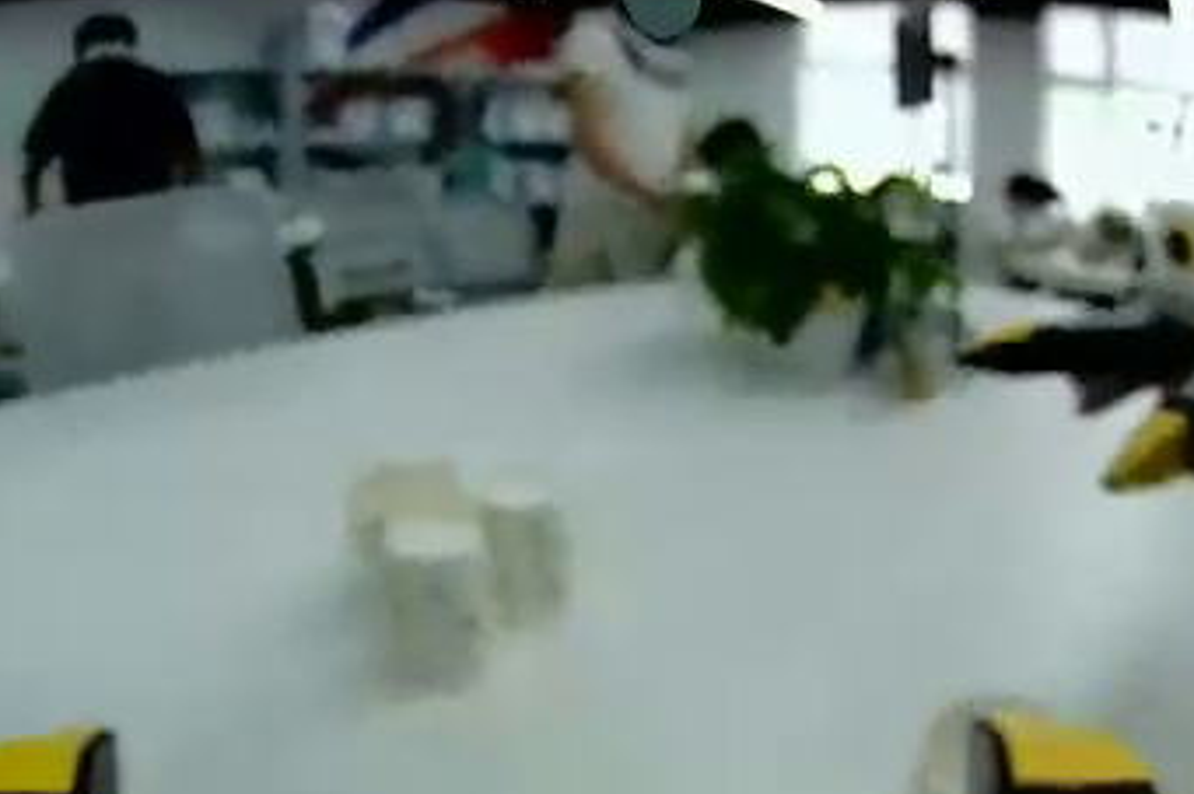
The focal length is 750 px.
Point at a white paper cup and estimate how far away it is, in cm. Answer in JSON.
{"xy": [428, 557], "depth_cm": 36.1}
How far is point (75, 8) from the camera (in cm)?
379.7
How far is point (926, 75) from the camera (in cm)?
181.0
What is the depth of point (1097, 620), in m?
0.39
